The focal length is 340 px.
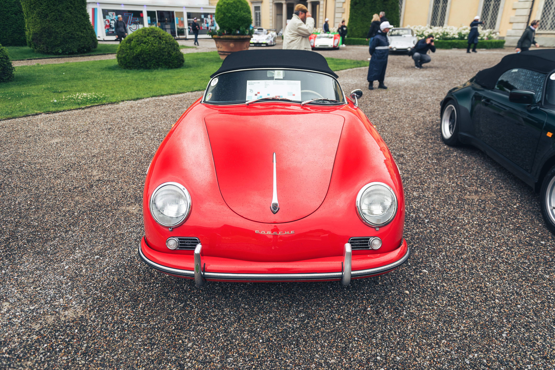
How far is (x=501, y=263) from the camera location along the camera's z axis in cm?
276

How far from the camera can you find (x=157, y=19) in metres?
30.1

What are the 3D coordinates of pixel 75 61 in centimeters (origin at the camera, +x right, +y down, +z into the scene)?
(-866, -528, 1445)

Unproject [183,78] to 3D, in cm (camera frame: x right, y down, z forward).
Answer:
(-300, -338, 1070)

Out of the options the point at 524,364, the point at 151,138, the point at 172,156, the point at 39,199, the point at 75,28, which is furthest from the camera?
the point at 75,28

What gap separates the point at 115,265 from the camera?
9.05ft

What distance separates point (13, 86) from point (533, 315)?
12024 millimetres

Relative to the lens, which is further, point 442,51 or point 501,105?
point 442,51

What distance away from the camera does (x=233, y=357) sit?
77.6 inches

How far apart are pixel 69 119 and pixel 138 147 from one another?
236 centimetres

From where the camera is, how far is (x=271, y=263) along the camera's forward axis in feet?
6.74

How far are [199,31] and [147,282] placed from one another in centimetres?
3617

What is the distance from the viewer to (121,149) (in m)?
5.22

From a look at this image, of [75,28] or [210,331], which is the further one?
[75,28]

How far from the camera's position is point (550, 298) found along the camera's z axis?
2.38 meters

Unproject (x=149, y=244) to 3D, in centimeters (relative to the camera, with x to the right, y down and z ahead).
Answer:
(-87, 40, 229)

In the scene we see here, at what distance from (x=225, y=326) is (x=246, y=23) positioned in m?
13.9

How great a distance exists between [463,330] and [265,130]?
191 cm

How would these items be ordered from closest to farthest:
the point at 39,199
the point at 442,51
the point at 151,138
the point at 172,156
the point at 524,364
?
the point at 524,364
the point at 172,156
the point at 39,199
the point at 151,138
the point at 442,51

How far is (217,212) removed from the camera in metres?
2.14

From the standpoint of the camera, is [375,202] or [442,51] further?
[442,51]

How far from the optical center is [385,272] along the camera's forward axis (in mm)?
2115

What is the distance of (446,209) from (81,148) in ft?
17.1
